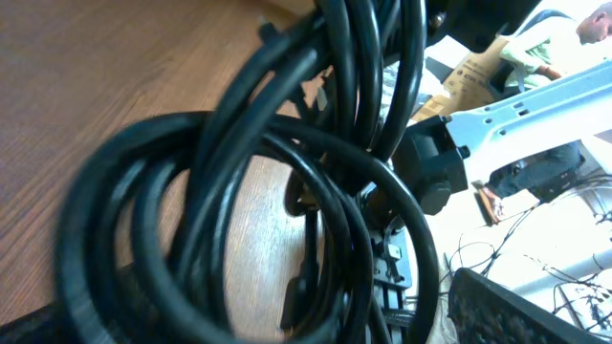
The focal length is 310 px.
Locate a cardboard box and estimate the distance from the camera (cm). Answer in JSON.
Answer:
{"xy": [474, 71], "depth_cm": 238.7}

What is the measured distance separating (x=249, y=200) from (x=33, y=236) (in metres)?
0.21

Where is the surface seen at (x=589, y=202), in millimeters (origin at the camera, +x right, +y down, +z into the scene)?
(2127, 222, 2309)

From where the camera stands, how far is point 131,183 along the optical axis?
2.89 inches

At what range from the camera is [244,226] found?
14.22 inches

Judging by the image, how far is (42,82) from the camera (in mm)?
365

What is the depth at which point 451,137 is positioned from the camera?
319mm

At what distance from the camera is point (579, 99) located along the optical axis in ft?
0.96

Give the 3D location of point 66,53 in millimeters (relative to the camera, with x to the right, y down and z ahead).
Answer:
(-317, -158, 406)

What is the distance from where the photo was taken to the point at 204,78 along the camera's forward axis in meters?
0.49

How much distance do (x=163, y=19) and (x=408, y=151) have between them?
480mm

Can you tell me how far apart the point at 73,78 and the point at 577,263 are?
1.42 m

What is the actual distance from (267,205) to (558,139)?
32.6cm

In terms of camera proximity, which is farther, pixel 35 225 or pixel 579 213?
pixel 579 213

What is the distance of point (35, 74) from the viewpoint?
0.37 m

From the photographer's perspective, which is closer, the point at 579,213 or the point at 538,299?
the point at 538,299

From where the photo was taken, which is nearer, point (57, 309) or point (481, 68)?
point (57, 309)

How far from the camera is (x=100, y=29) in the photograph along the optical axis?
460 millimetres
